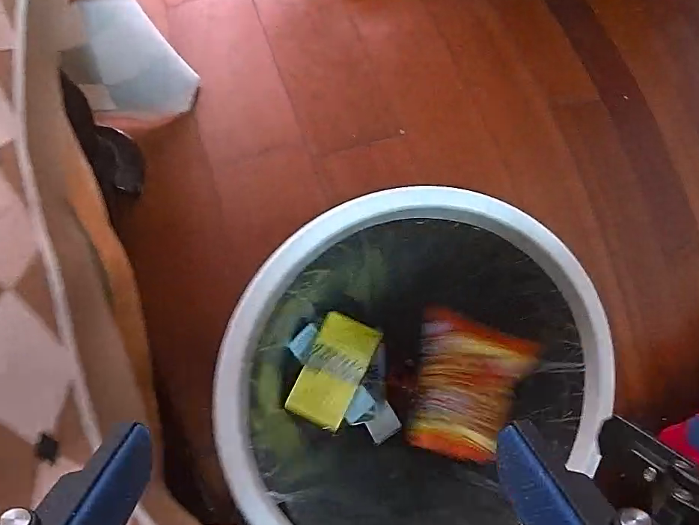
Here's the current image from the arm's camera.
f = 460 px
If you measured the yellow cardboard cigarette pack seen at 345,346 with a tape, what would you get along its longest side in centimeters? 10.2
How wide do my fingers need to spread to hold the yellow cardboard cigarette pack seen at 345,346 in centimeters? 5.2
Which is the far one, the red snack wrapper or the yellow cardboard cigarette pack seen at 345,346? yellow cardboard cigarette pack
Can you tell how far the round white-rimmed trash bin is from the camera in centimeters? 31.0
